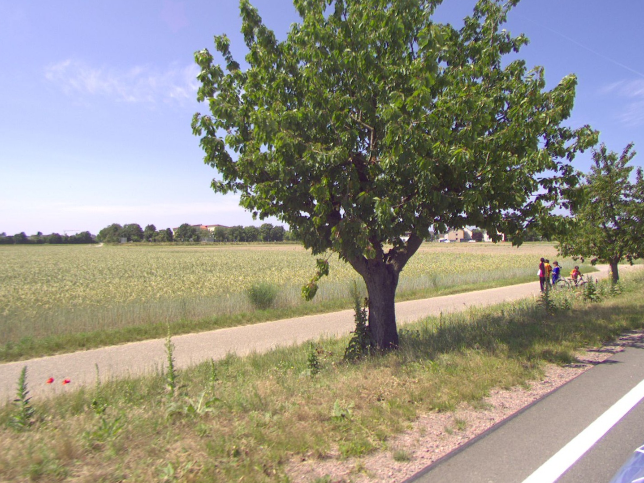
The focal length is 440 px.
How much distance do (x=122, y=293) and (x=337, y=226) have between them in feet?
29.3

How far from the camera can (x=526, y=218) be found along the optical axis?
807cm

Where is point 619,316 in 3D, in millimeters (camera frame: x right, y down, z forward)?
(5442, 1317, 8575)

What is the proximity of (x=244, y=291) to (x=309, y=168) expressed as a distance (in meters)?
8.59

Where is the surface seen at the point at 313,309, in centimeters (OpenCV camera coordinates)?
(-30, 219, 1499)

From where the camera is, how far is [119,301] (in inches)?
492

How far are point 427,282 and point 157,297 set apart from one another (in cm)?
1315

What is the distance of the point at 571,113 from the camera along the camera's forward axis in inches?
338

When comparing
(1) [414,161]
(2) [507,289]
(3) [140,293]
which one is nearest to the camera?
(1) [414,161]

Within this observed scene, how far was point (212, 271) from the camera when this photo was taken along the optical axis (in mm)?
18618

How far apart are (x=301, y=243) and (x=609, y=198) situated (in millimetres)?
16280

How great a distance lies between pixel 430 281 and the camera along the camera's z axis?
21.5 metres

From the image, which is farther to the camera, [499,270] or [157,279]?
[499,270]

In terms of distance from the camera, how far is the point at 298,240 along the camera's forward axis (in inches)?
262

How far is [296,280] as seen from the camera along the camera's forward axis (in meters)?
16.2

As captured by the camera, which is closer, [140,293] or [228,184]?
[228,184]

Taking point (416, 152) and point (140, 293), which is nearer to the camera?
point (416, 152)

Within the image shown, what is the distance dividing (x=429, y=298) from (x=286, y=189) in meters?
12.4

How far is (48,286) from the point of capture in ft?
43.1

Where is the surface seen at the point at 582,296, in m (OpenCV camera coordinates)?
(6.29, 1.28, 11.26)

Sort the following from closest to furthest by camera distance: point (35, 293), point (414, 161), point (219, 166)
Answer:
point (414, 161) < point (219, 166) < point (35, 293)

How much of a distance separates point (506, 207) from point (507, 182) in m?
1.87

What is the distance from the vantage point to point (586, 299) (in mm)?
11616
